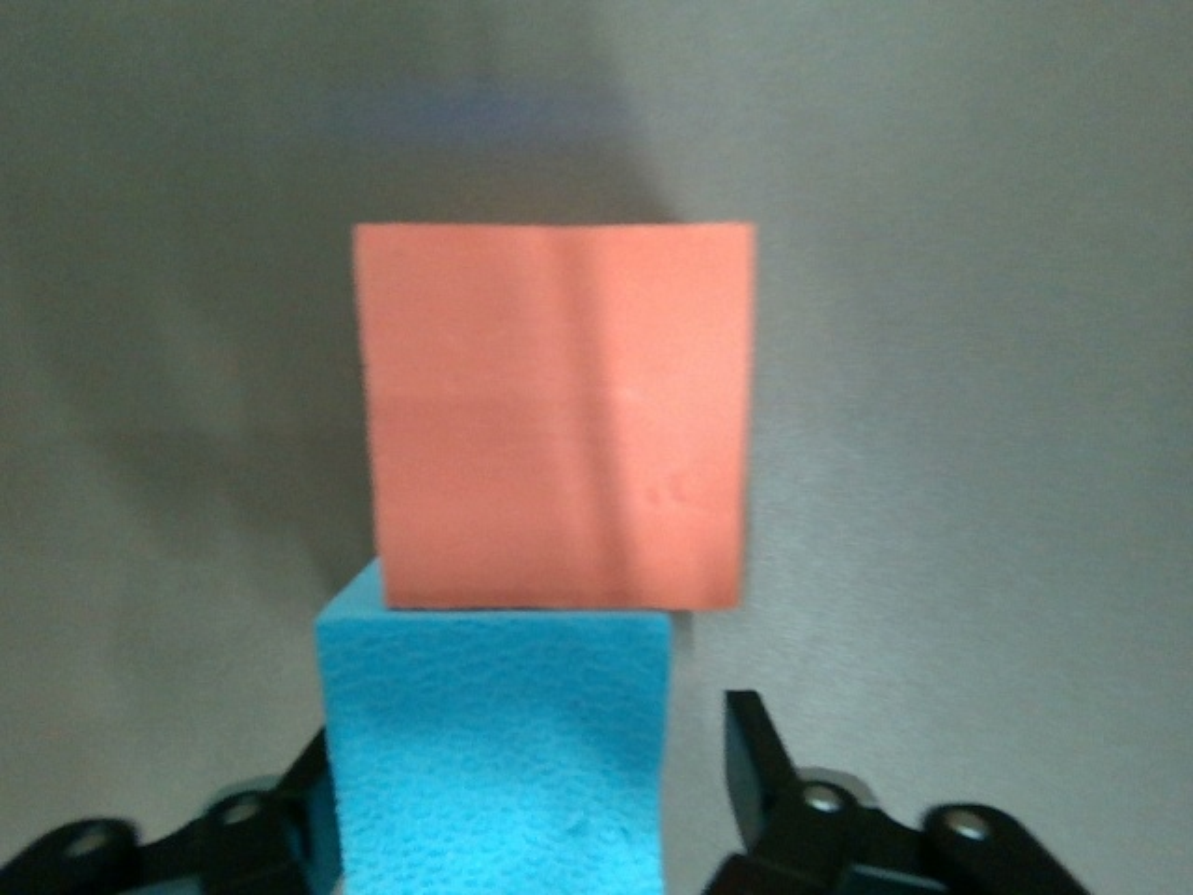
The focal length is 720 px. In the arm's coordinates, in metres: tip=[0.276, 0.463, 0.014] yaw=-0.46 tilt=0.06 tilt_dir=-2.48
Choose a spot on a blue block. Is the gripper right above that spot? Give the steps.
Blue block: pixel (494, 746)
Where the gripper would land: (553, 713)
Gap right in the image ≈ -0.006 m
Gap up in the image ≈ 0.018 m, ignoring height (the point only appears below the landing spot because of the viewpoint)
Image right, in the arm's axes = (cos(yaw), sin(yaw)) = (cos(-0.46), sin(-0.46)) = (0.896, -0.444)
Image up, in the arm's axes = (-sin(yaw), cos(yaw)) = (0.444, 0.896)
Move = gap right * image right + gap up * image up = -0.006 * (0.896, -0.444) + 0.018 * (0.444, 0.896) = (0.003, 0.019) m
Target = tip + move = (0.276, 0.463) + (0.003, 0.019) = (0.279, 0.482) m
Distance to move = sqrt(0.003^2 + 0.019^2) = 0.019 m
Lined up (within 0.02 m)? 0.019 < 0.02, so yes
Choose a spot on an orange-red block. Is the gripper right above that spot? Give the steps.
Orange-red block: pixel (556, 416)
Where the gripper would land: (553, 713)
Gap right in the image ≈ 0.006 m
Gap up in the image ≈ 0.073 m
Image right, in the arm's axes = (cos(yaw), sin(yaw)) = (cos(-0.46), sin(-0.46)) = (0.896, -0.444)
Image up, in the arm's axes = (-sin(yaw), cos(yaw)) = (0.444, 0.896)
Move = gap right * image right + gap up * image up = 0.006 * (0.896, -0.444) + 0.073 * (0.444, 0.896) = (0.038, 0.063) m
Target = tip + move = (0.276, 0.463) + (0.038, 0.063) = (0.314, 0.526) m
Distance to move = sqrt(0.038^2 + 0.063^2) = 0.074 m
Lined up (within 0.02 m)? 0.074 >= 0.02, so no
